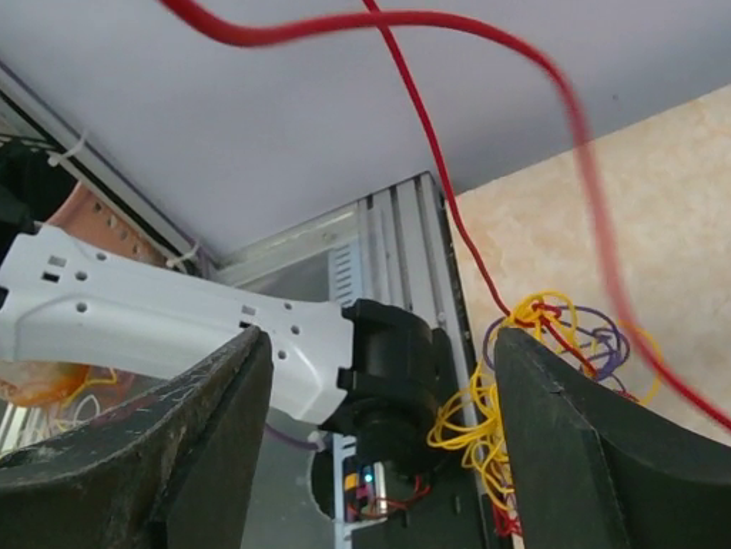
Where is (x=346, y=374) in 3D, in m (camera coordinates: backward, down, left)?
(-0.376, 0.060, 0.011)

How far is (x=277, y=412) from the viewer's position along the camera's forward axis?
0.587 metres

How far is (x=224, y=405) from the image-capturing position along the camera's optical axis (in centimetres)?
10.9

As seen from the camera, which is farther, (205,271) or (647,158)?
(205,271)

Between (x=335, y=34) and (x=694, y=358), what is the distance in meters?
0.406

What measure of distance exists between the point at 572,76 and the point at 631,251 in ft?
0.665

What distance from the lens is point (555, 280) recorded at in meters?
0.528

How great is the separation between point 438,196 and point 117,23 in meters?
0.351

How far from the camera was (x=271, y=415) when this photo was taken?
0.589 metres

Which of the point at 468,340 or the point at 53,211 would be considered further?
the point at 53,211

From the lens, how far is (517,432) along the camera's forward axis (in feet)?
0.403

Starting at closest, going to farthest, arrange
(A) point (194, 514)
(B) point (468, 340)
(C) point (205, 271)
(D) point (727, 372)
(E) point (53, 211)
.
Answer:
(A) point (194, 514) < (D) point (727, 372) < (B) point (468, 340) < (E) point (53, 211) < (C) point (205, 271)

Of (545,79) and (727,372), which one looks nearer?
(727,372)

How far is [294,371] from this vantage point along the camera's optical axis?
365 mm

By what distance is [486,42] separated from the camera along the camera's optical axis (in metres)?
0.569

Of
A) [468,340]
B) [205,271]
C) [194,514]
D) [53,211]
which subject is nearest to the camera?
[194,514]

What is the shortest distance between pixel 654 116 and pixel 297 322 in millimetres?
418

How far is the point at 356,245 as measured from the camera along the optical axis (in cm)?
67.1

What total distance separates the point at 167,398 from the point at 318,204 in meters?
0.626

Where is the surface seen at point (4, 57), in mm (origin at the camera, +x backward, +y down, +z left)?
(-559, -194, 322)

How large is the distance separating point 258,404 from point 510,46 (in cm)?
52.5

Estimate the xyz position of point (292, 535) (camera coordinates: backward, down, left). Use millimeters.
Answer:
(-503, 208, 57)

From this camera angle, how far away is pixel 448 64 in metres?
0.586
